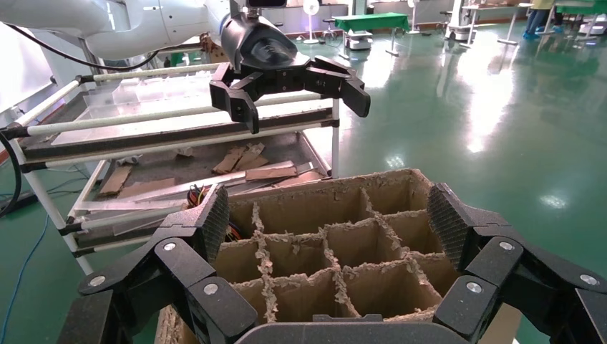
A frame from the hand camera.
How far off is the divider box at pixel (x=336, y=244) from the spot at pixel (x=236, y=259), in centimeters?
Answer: Around 14.9 centimeters, point to point.
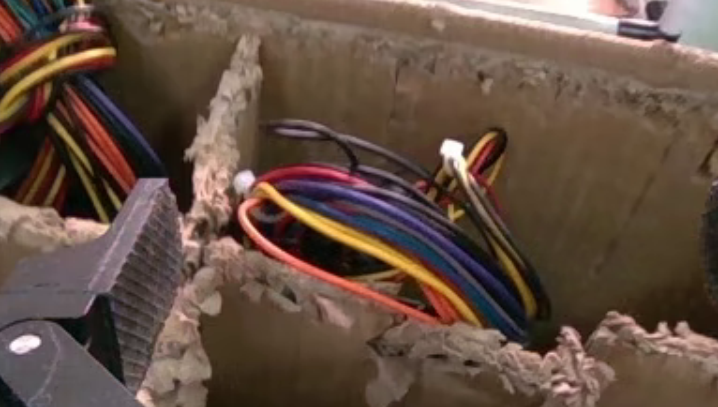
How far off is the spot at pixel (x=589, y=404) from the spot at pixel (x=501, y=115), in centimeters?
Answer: Around 9.3 centimeters, point to point.
